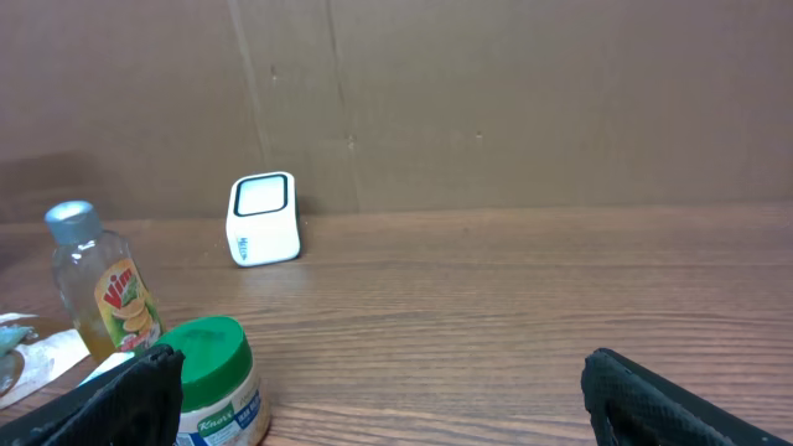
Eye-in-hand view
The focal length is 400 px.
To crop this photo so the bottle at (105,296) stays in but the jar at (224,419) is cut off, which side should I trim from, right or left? right
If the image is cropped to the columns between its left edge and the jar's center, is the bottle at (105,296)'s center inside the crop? yes
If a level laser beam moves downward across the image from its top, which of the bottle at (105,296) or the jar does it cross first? the bottle
